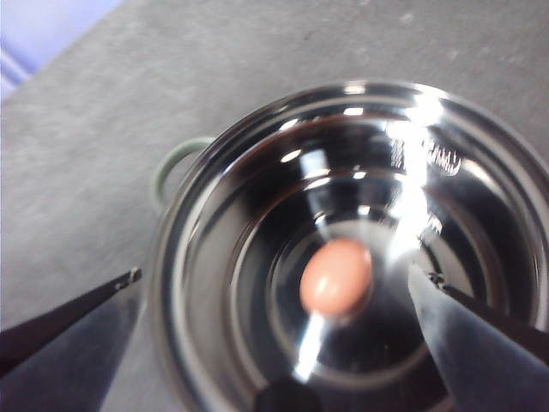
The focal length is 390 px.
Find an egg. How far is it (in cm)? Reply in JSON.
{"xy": [336, 276], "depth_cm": 25.5}
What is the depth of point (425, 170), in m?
0.253
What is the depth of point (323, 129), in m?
0.260
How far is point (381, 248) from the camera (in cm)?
32.0
